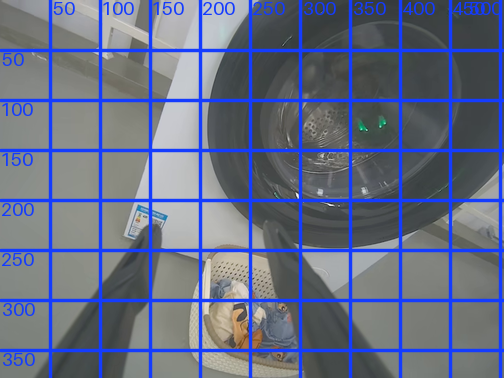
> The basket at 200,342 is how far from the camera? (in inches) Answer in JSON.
{"value_in": 17.0}
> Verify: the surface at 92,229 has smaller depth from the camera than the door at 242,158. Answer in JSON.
{"value": false}
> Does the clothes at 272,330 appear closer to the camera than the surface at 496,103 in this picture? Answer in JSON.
{"value": false}
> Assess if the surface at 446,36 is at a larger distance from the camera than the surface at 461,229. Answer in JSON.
{"value": false}
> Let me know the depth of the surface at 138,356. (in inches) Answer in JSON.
{"value_in": 16.5}
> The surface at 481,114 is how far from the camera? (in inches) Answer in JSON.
{"value_in": 16.1}
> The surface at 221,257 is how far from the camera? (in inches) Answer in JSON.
{"value_in": 21.5}
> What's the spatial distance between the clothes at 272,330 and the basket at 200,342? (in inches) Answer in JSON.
{"value_in": 6.5}
